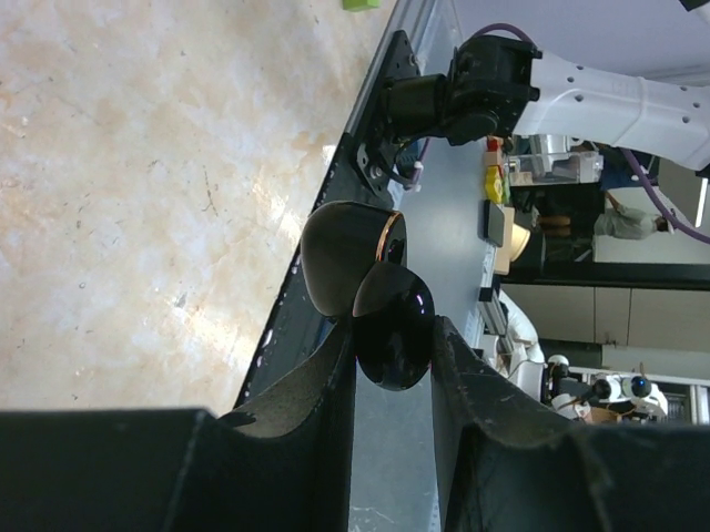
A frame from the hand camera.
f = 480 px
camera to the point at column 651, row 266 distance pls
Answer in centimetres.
392.8
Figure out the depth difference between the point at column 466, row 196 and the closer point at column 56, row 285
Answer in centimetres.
56.9
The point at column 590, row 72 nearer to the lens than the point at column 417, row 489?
Yes
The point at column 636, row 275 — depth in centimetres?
394.4
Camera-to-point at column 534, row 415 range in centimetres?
7.7
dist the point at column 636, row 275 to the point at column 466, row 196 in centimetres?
387.4
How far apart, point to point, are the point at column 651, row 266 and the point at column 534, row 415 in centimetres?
461.4
